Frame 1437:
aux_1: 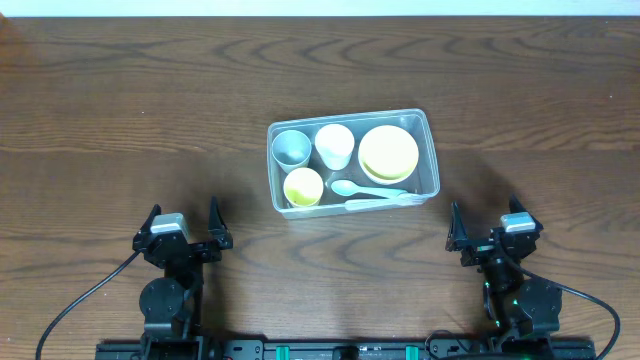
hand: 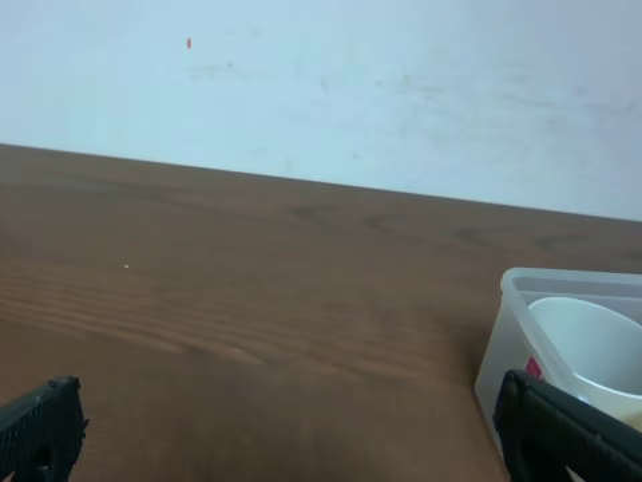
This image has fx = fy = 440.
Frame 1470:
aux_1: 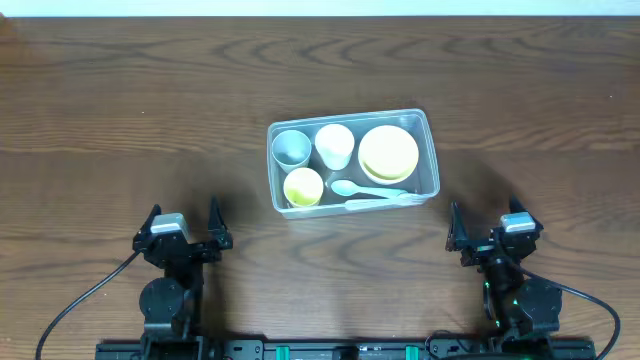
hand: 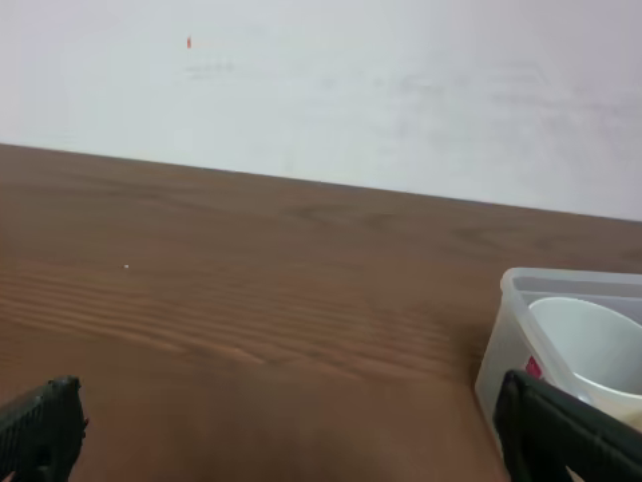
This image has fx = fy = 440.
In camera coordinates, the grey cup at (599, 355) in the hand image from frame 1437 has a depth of 280mm.
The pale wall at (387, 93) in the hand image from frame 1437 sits 532mm from the camera.
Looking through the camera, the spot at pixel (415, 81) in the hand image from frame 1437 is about 524mm away.
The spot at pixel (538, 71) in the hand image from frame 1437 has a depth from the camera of 519mm.
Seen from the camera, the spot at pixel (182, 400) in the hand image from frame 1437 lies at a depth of 282mm.
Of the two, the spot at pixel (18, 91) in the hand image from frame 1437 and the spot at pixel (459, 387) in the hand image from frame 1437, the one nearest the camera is the spot at pixel (459, 387) in the hand image from frame 1437.
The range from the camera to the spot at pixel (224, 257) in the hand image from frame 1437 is 431mm.
